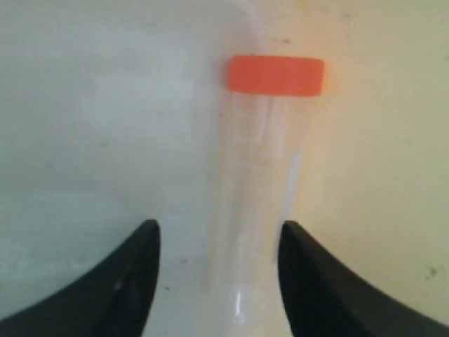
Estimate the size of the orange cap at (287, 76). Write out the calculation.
Physical span ≈ 3.3 cm
Opposite edges: (227, 73), (322, 78)
Span in pixels = √((322 − 227)² + (78 − 73)²) = 95 px
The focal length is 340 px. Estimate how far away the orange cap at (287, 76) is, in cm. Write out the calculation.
Depth = focal length × physical span / span in pixels = 340 × 3.3 / 95 = 11.8 cm
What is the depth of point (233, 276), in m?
0.148
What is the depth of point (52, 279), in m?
0.119
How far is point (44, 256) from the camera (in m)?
0.117
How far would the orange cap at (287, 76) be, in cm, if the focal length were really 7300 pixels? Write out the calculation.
Depth = focal length × physical span / span in pixels = 7300 × 3.3 / 95 = 253.6 cm
